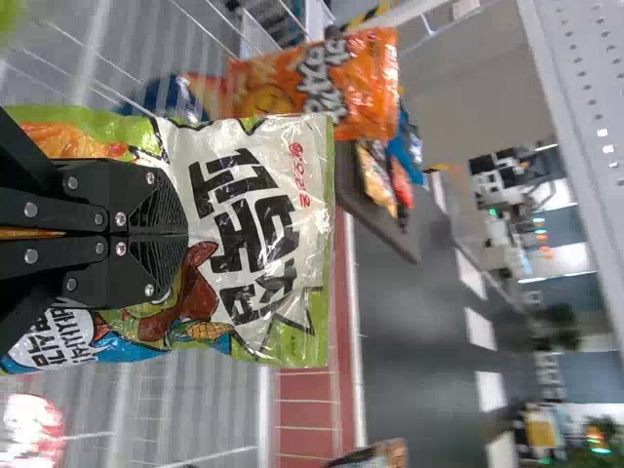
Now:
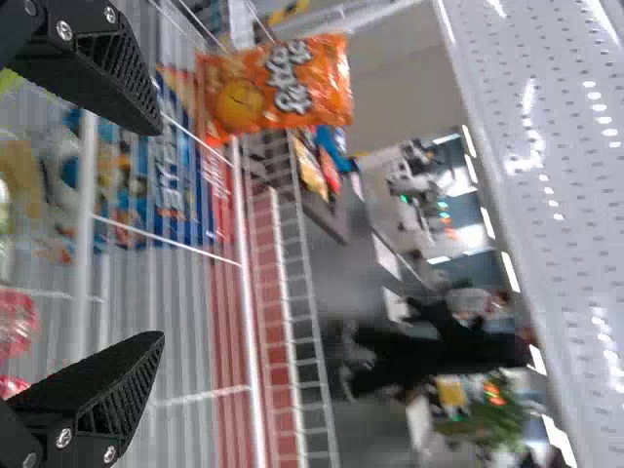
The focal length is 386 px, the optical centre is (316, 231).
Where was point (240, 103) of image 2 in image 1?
[265, 113]
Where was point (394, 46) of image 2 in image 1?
[481, 46]
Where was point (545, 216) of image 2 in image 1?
out of view
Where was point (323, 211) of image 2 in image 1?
[391, 227]
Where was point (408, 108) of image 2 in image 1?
[496, 115]
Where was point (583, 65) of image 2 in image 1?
out of view
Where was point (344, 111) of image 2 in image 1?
[386, 120]
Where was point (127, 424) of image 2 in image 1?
on the gripper
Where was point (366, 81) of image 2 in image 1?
[448, 86]
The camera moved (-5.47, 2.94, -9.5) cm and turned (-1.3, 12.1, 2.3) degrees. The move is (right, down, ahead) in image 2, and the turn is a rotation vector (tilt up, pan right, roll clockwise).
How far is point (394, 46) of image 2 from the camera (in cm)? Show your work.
In image 1: (481, 46)
Lens distortion: small
Without the rotation = (481, 46) rotated by (1.3, -12.1, -2.3) degrees = (385, 42)
Disparity in x = 385 - 394 = -9 px, too small to triangulate
Estimated depth ~ 192.8 cm
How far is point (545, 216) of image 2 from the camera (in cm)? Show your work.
In image 1: out of view, so can't triangulate
Estimated depth ~ 41.9 cm
